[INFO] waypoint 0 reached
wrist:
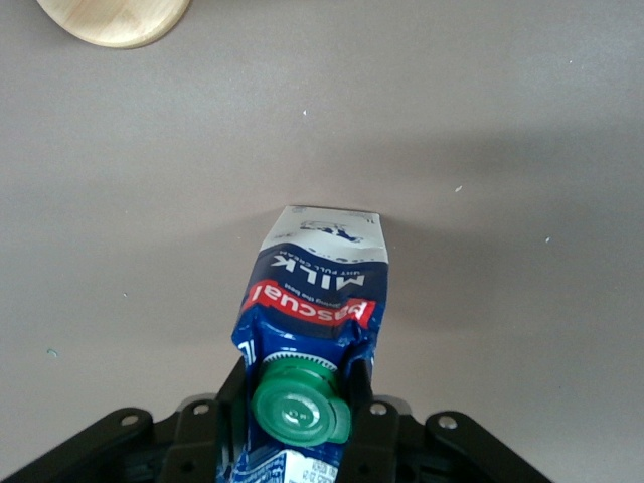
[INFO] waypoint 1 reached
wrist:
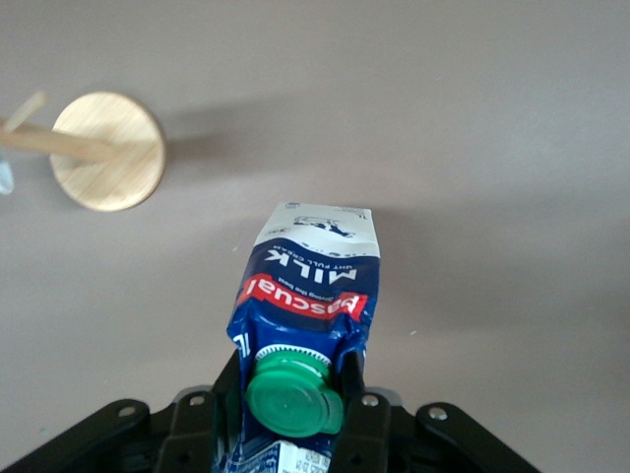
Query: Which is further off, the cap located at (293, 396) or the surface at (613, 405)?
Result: the surface at (613, 405)
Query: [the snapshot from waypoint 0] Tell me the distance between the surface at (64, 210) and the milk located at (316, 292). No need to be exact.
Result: 11 in
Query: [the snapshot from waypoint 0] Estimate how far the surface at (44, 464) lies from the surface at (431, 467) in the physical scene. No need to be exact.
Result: 4 in
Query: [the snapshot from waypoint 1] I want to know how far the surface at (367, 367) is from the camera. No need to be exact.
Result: 17 in
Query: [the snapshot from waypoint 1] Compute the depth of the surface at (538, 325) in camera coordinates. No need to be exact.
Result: 16 in
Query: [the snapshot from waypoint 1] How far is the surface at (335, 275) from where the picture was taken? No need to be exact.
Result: 7 in
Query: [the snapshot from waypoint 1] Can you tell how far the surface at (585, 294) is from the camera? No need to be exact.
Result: 16 in
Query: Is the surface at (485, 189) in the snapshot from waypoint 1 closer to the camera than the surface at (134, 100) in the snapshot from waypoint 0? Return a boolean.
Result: false
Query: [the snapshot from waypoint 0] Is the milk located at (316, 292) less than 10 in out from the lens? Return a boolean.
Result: true
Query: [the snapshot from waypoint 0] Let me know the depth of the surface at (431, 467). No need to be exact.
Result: 4 in
